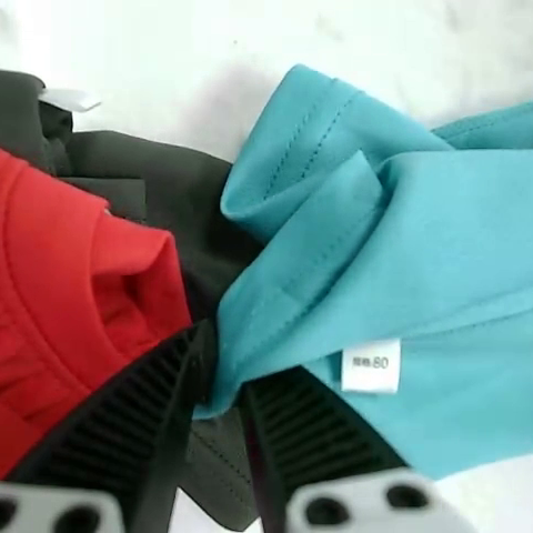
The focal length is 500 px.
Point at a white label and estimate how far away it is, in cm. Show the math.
Position in the image: (371, 363)
Endpoints: (342, 365), (400, 365)
Span in the image = 400 − 342 = 58 px
Actual span ≈ 1.5 cm
Distance = focal length × actual span ÷ span in the image = 500 × 1.5 ÷ 58 = 12.9 cm
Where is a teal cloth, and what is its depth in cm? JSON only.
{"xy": [450, 239], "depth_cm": 12.3}
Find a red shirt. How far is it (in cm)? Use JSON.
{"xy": [28, 293], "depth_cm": 10.7}
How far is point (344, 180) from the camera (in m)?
0.127
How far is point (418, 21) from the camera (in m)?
0.163
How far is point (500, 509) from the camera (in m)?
0.176
